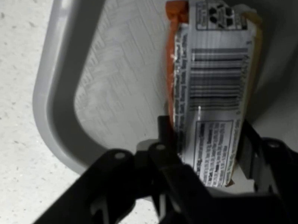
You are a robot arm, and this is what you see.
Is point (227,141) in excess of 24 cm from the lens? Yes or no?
no
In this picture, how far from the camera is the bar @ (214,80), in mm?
124 mm
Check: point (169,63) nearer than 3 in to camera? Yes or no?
no
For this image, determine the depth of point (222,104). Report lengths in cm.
13.0 cm
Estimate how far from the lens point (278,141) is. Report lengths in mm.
126 mm
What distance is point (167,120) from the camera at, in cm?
15.6 cm
